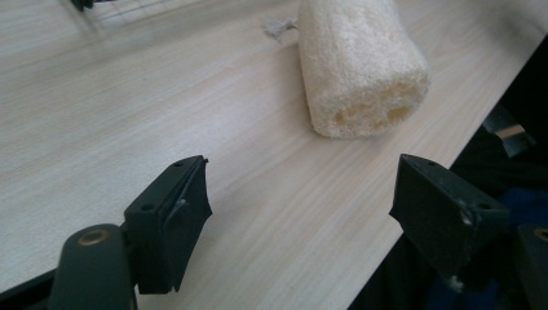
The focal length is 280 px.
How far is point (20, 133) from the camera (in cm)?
12.2
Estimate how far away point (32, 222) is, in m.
0.113
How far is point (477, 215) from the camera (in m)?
0.066
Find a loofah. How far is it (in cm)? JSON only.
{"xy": [358, 61], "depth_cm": 13.1}
